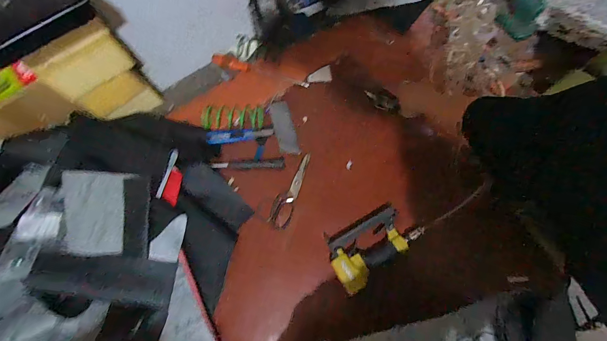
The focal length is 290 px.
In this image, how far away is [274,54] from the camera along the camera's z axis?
2.711ft

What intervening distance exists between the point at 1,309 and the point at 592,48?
1.489 metres

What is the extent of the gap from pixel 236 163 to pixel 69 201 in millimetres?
354

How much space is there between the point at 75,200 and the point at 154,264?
8.57 inches

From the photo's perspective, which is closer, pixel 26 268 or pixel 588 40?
pixel 26 268

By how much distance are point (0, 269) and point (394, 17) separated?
3.677ft

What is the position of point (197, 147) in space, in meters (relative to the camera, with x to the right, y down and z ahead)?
(-0.248, -0.055, 0.676)

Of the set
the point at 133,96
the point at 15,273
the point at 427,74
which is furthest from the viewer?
the point at 427,74

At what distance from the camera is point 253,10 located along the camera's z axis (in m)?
0.787

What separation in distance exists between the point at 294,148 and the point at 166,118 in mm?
337

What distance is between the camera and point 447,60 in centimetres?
74.3

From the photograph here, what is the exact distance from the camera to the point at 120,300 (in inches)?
22.19

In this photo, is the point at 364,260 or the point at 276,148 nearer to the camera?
the point at 364,260

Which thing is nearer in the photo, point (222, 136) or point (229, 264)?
point (229, 264)

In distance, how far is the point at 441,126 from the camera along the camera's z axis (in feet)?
2.390

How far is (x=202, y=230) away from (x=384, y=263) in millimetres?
396

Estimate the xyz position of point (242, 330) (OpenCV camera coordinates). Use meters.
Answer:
(-0.127, 0.331, 0.597)

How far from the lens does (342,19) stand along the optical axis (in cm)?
88.0

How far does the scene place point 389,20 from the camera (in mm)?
878

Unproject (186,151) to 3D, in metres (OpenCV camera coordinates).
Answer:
(-0.270, -0.044, 0.664)

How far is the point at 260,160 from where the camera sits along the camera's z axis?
70.1cm

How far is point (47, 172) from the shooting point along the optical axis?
651 millimetres

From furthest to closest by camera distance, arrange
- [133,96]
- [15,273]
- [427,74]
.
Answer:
[427,74], [133,96], [15,273]
